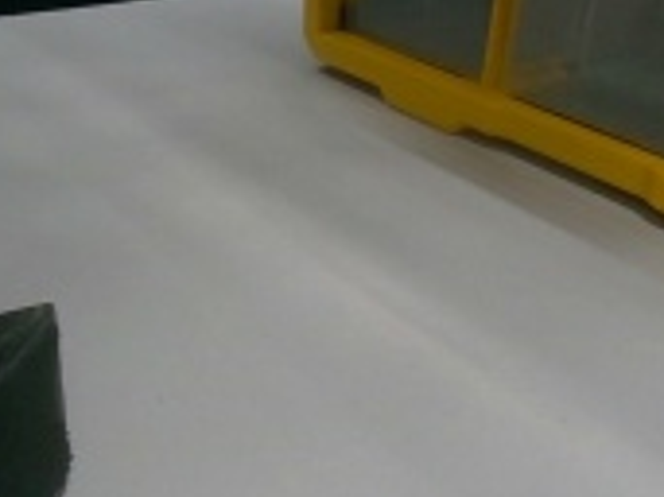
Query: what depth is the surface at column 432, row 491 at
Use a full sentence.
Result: The camera sees the surface at column 432, row 491 at a depth of 21.8 centimeters.
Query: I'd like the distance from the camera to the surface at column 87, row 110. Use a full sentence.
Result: Looking through the camera, the surface at column 87, row 110 is about 43.7 centimeters away.
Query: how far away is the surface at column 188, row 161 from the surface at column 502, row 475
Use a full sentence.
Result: The real-world distance between the surface at column 502, row 475 and the surface at column 188, row 161 is approximately 22.5 centimeters.
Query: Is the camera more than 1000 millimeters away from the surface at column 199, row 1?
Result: No.
